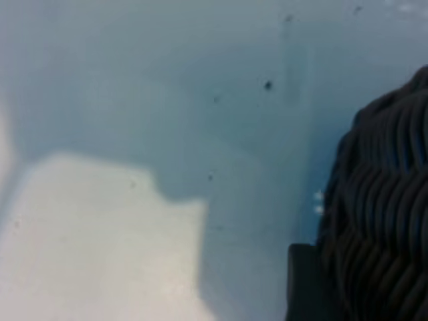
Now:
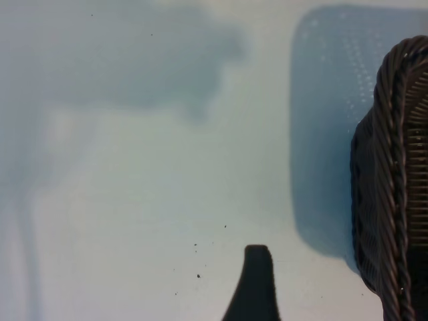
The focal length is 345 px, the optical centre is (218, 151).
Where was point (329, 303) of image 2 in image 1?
out of view
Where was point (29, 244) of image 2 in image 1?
out of view
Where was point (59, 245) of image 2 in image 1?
out of view
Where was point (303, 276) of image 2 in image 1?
out of view
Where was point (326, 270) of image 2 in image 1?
out of view
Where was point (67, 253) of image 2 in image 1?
out of view
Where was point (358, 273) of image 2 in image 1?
out of view
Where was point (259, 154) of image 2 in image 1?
out of view
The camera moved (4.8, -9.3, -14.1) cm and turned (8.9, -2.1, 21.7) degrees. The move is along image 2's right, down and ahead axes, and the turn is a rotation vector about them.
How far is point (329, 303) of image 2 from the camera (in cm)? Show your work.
Match in image 1: out of view, so can't triangulate
Depth by eye: about 23.1 cm
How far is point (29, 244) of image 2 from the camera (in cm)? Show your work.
Match in image 1: out of view, so can't triangulate
Depth by eye: about 20.4 cm
